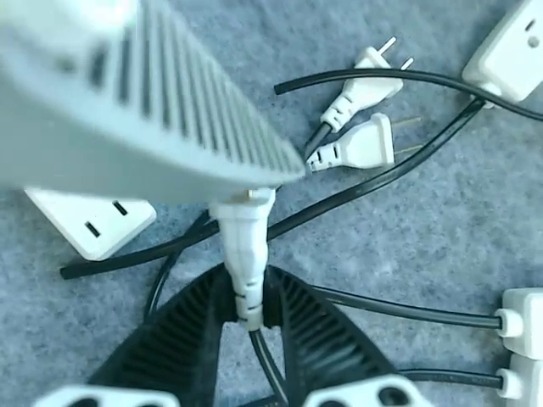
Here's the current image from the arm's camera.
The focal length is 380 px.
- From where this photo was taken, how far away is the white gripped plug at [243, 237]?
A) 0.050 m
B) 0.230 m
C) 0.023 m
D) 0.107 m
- D
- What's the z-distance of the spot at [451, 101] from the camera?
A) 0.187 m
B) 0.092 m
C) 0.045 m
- A
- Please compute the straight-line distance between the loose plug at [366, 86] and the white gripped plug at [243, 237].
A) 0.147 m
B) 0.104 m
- B
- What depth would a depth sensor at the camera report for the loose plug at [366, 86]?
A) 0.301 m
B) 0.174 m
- B
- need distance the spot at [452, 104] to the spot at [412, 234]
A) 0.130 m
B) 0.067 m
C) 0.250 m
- B
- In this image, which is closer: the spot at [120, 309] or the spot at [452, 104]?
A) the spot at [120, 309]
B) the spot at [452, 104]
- A
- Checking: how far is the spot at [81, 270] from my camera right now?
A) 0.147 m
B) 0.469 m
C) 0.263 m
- A
